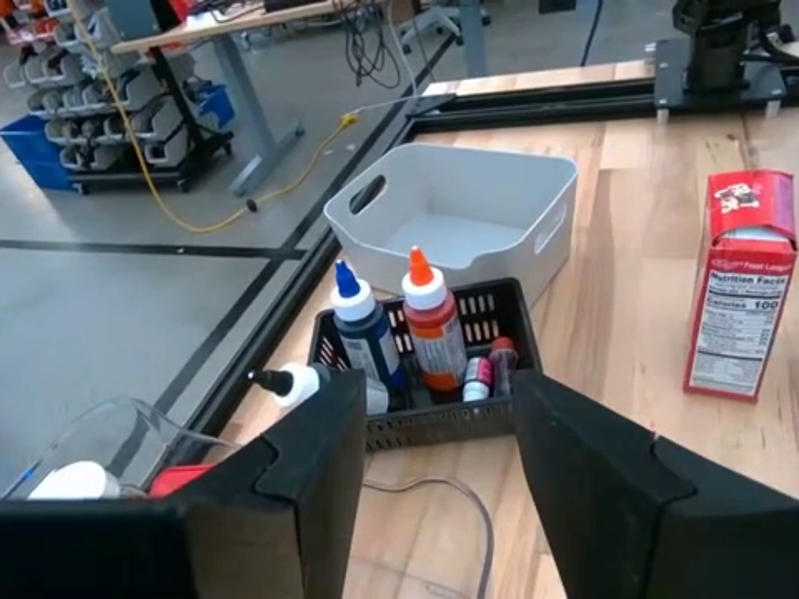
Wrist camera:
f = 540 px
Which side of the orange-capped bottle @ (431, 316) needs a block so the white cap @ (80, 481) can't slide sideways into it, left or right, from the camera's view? left
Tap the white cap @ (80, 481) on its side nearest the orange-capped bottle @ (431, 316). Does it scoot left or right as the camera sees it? left
